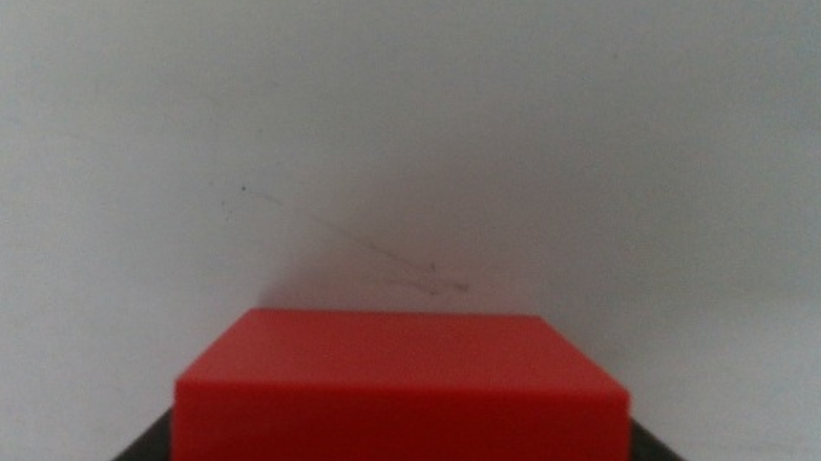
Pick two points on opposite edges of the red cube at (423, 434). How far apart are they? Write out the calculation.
True size ≈ 5.3 cm
Edge pixels: (172, 434), (629, 434)
Size in the image = 629 − 172 = 457 px
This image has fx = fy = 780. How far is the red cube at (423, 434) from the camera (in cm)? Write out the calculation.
Distance = focal length × true size ÷ size in the image = 780 × 5.3 ÷ 457 = 9.0 cm
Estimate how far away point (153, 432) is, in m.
0.10
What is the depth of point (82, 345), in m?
0.14
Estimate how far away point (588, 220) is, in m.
0.14
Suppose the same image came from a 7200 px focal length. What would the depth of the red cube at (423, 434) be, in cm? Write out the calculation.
Distance = focal length × true size ÷ size in the image = 7200 × 5.3 ÷ 457 = 83.5 cm
